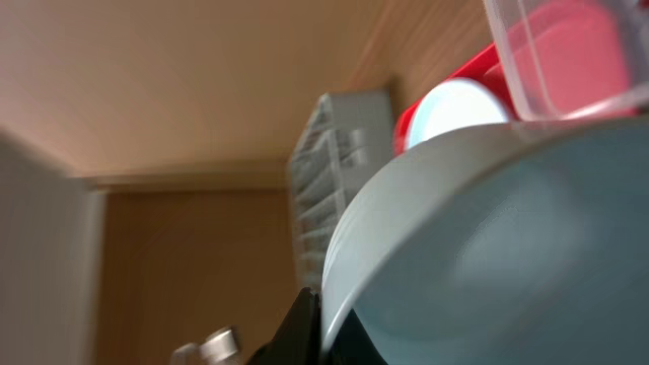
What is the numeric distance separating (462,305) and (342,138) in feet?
1.296

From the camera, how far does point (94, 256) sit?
96.0 centimetres

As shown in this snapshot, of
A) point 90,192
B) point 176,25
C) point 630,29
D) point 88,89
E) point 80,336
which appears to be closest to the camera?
point 630,29

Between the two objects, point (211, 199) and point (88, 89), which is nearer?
point (88, 89)

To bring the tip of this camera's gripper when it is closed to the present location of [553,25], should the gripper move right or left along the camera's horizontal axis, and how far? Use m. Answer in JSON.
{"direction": "right", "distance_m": 0.174}

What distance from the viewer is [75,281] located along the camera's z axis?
3.128 ft

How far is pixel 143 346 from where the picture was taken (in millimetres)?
908

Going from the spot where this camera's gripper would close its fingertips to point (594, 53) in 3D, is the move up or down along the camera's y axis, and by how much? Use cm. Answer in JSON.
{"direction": "up", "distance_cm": 12.2}

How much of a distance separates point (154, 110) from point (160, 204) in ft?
1.470

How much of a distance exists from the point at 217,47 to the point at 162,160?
0.501 m

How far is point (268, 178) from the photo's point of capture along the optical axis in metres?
1.135

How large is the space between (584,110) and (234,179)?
39.49 inches

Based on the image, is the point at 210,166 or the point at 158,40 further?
the point at 210,166

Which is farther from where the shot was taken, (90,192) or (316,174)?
(90,192)

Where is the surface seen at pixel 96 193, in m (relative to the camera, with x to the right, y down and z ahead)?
(-0.708, 0.036, 1.028)

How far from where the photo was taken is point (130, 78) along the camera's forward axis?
60.5 cm

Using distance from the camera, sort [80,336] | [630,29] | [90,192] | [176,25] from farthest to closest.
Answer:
[90,192] > [80,336] > [176,25] > [630,29]

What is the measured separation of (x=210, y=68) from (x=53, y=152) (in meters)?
0.537

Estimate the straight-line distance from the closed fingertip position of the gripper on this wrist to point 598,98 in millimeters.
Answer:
240

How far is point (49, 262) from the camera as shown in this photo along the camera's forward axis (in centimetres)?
88.7

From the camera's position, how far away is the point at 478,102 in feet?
1.027

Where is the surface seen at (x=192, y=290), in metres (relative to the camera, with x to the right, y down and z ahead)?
(-0.390, 0.328, 0.988)

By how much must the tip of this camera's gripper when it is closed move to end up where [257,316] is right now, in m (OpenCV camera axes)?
(-0.195, 0.376, 0.902)

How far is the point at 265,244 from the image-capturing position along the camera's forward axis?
1.082 meters

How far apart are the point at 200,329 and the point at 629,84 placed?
1.052m

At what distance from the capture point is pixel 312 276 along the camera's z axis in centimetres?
84.2

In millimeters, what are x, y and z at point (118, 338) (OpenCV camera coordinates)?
(-562, 432, 901)
